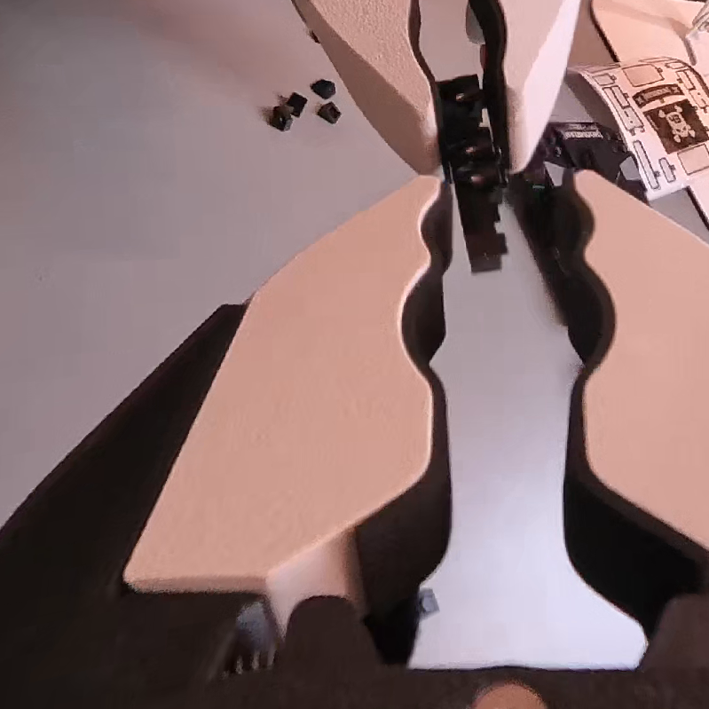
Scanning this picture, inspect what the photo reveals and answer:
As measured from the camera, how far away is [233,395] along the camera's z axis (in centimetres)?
8.8

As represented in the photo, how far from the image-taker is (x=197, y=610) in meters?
0.070

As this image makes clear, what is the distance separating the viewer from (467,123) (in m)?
0.153

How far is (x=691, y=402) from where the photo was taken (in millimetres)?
76

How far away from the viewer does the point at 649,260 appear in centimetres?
9.5

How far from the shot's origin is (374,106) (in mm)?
157
